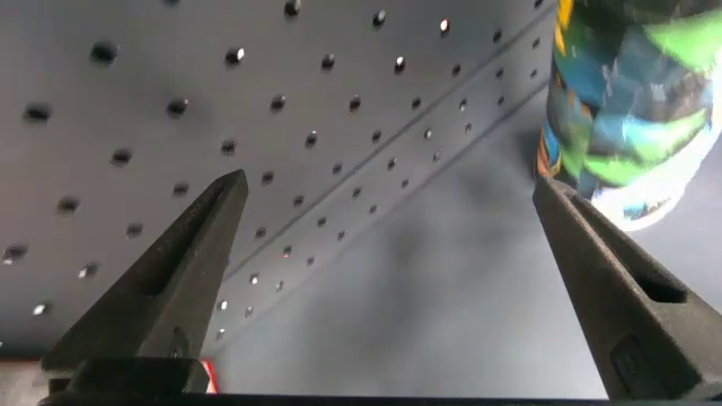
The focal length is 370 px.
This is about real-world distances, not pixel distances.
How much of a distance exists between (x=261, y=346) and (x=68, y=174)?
5.93 inches

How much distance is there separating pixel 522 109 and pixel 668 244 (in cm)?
10.6

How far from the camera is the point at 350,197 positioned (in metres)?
0.204

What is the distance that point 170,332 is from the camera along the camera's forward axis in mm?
79

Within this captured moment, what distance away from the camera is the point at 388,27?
5.64 inches

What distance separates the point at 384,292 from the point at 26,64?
0.179 meters

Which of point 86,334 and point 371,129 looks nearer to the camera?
point 86,334

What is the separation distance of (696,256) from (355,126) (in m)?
0.172

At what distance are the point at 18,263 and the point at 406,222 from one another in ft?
0.586

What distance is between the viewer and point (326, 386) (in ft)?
0.673

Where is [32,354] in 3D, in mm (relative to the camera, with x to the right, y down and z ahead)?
(-142, 63, 159)

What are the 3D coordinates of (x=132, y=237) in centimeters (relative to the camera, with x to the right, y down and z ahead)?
(-9.1, 1.2, 14.7)

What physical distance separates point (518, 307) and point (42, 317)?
21.4 centimetres

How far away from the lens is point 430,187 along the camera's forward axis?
232 millimetres

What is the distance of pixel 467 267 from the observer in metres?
0.205

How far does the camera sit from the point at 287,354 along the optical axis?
22.0cm

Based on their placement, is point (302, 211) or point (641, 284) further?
point (302, 211)

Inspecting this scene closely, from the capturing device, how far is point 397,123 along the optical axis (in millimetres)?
183

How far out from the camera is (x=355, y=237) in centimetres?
23.3

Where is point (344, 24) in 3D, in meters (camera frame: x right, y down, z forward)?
(-0.006, -0.066, 0.133)

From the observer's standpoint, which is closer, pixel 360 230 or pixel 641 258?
pixel 641 258

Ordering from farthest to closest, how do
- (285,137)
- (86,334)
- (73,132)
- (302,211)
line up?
(302,211)
(285,137)
(73,132)
(86,334)

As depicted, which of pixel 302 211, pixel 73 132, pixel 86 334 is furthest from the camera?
pixel 302 211
